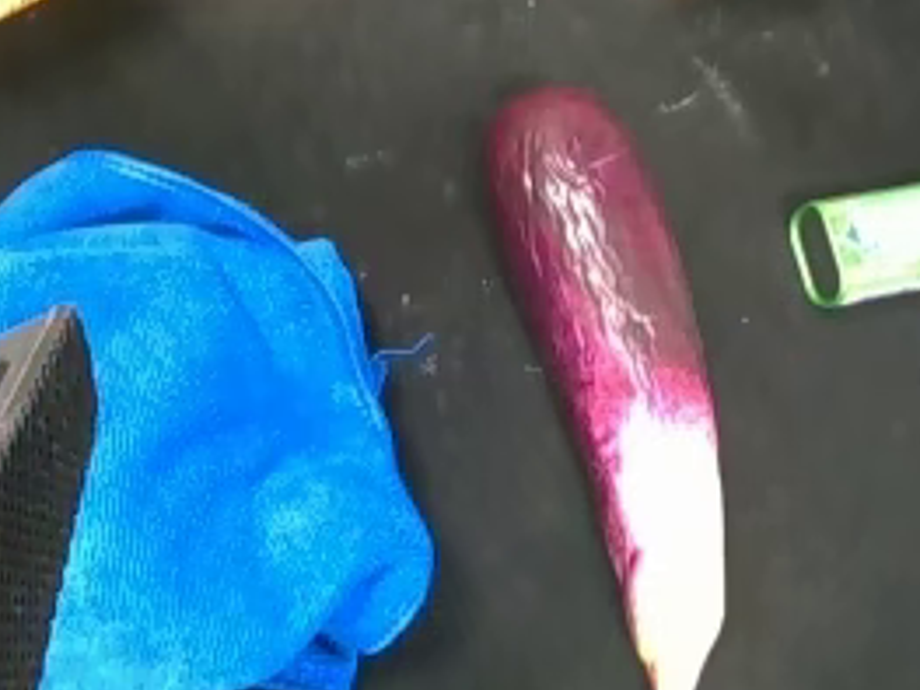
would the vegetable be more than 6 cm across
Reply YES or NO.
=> NO
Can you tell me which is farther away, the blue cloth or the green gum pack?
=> The green gum pack
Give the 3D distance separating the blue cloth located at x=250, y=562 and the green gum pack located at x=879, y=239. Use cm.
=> Roughly 20.9 cm
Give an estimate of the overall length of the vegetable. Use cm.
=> Roughly 14.9 cm
